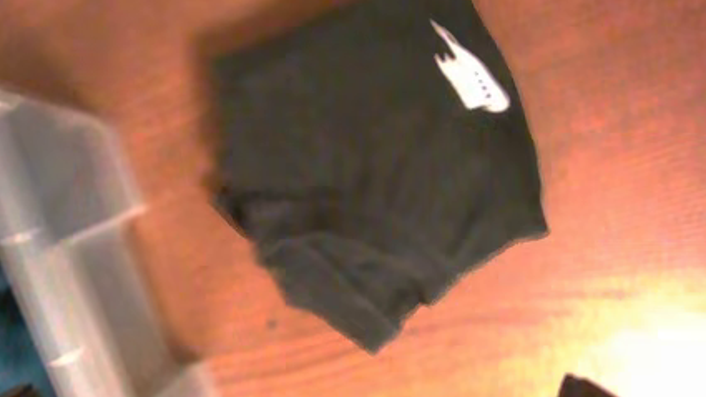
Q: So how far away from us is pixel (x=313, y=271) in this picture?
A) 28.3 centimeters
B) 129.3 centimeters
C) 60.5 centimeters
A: A
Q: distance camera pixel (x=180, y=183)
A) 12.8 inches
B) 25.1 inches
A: A
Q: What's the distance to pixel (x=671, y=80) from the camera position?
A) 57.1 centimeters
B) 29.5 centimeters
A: B
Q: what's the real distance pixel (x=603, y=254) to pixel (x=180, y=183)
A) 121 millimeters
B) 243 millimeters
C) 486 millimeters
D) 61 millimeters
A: B
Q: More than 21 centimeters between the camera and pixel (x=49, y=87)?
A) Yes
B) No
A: A
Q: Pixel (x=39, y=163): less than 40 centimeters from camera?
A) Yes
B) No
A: A
